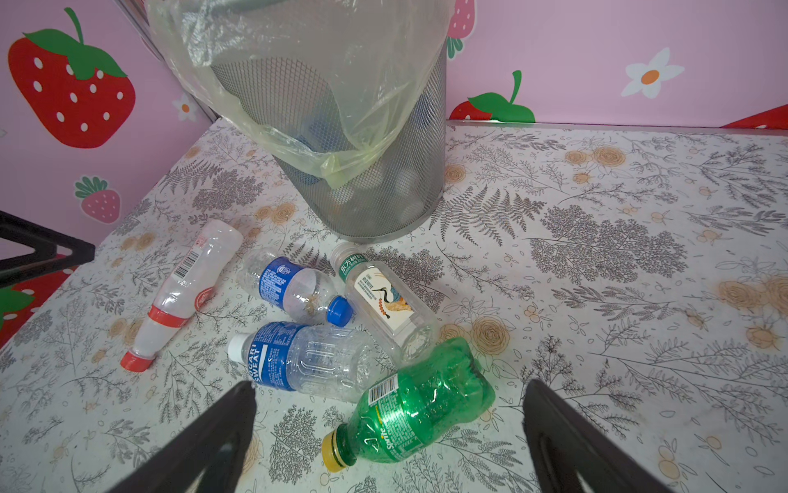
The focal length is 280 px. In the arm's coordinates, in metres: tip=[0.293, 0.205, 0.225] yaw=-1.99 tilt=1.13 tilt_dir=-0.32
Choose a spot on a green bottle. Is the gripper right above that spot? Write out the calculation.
Green bottle: at (439, 392)
Spot straight below the gripper: (429, 437)
Error right in the image ≈ 0.012 m
Error up in the image ≈ 0.026 m
Image right, in the arm's axes = (cos(yaw), sin(yaw)) = (cos(-1.99), sin(-1.99)) = (-0.407, -0.913)
Image up, in the arm's axes = (-sin(yaw), cos(yaw)) = (0.913, -0.407)
Move = error right · image right + error up · image up = 0.012 · (-0.407, -0.913) + 0.026 · (0.913, -0.407) = (0.019, -0.022) m
Target = tip + move = (0.293, 0.205) + (0.019, -0.022) = (0.312, 0.183) m
Length of the move = √(0.019² + (-0.022)²) = 0.029 m
Lined up (within 0.02 m)? 0.029 ≥ 0.02, so no
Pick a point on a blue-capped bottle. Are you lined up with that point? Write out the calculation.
Blue-capped bottle: at (291, 284)
Spot straight below the gripper: (429, 437)
Error right in the image ≈ -0.145 m
Error up in the image ≈ 0.141 m
Image right, in the arm's axes = (cos(yaw), sin(yaw)) = (cos(-1.99), sin(-1.99)) = (-0.407, -0.913)
Image up, in the arm's axes = (-sin(yaw), cos(yaw)) = (0.913, -0.407)
Move = error right · image right + error up · image up = -0.145 · (-0.407, -0.913) + 0.141 · (0.913, -0.407) = (0.188, 0.075) m
Target = tip + move = (0.293, 0.205) + (0.188, 0.075) = (0.481, 0.280) m
Length of the move = √(0.188² + 0.075²) = 0.202 m
Lined up (within 0.02 m)? 0.202 ≥ 0.02, so no
